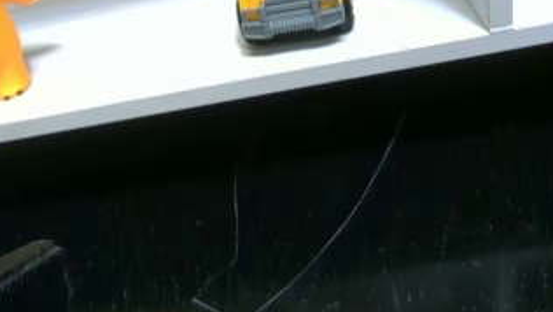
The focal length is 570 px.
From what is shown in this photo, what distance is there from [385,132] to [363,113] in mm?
32

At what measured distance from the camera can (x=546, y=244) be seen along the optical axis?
28.1 centimetres

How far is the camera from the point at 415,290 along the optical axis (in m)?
0.280

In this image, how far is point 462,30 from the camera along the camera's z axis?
290 mm

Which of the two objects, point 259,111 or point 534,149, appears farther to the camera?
point 259,111

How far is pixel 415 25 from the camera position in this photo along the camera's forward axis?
0.304 meters

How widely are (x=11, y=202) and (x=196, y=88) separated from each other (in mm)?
208

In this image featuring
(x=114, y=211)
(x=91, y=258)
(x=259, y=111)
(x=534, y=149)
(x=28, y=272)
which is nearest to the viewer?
(x=28, y=272)

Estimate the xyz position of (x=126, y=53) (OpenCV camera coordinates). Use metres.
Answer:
(-0.094, -0.065, 0.360)

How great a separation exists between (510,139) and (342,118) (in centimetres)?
11.8

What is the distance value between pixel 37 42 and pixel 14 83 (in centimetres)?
7.8

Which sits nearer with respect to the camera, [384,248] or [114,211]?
[384,248]

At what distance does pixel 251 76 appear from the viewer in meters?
0.302

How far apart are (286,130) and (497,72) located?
0.534 feet

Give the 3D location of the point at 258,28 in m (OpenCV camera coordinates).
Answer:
(-0.009, -0.069, 0.303)

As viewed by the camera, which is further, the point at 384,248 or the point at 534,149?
the point at 534,149

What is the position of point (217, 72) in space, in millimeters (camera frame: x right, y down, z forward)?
(-32, -46, 311)

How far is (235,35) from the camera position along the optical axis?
343mm

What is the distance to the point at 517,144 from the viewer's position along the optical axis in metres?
0.343

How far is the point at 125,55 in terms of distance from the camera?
1.175 ft

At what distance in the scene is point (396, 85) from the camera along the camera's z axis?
42.7 centimetres

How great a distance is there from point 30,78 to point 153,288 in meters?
0.151

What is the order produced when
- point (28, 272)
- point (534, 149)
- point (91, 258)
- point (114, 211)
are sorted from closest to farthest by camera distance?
point (28, 272), point (534, 149), point (91, 258), point (114, 211)
